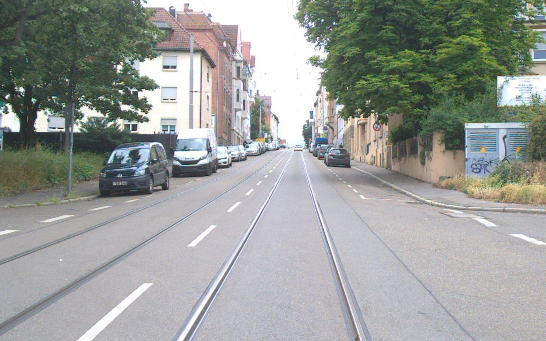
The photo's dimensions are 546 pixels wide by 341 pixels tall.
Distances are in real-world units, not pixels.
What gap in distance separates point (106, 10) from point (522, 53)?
2359cm

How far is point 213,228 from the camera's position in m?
13.5

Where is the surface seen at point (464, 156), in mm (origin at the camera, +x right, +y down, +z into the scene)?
(8057, -553, 27916)

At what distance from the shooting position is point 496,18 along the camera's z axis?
33.3 m

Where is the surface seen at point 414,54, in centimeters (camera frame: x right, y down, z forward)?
(649, -508, 3041)

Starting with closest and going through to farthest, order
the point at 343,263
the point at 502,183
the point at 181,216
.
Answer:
the point at 343,263, the point at 181,216, the point at 502,183

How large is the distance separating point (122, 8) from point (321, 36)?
11739 mm

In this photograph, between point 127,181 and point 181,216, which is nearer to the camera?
point 181,216

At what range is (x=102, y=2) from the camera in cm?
2415

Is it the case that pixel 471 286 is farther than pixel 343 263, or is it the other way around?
pixel 343 263

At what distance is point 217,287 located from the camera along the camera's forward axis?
7813 millimetres

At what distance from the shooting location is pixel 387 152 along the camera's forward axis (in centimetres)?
4332

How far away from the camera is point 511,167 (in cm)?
2229

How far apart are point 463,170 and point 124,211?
16.1m

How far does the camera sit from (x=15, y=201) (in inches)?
782

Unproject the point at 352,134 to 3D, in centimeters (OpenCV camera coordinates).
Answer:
(859, -368, 7222)

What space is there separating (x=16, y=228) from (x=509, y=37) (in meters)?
28.6

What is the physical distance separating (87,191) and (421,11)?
1852cm

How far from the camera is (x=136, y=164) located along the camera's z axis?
24132 millimetres

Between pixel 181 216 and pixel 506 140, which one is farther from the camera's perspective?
pixel 506 140

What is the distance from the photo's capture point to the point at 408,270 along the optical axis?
8.77 m

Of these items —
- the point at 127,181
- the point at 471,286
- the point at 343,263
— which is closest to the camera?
the point at 471,286

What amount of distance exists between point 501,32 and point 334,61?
28.6 feet
